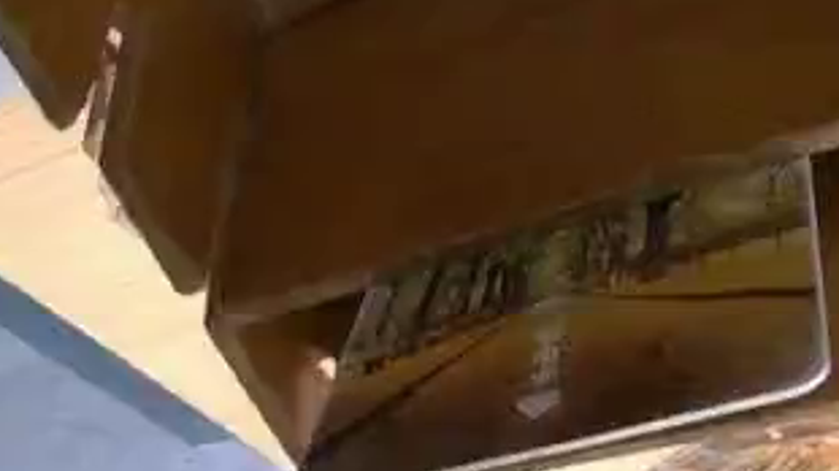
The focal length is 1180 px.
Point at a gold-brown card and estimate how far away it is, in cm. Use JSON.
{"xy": [577, 315], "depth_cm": 12.1}
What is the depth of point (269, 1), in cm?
17.9
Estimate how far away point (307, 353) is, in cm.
17.1
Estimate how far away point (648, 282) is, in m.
0.120
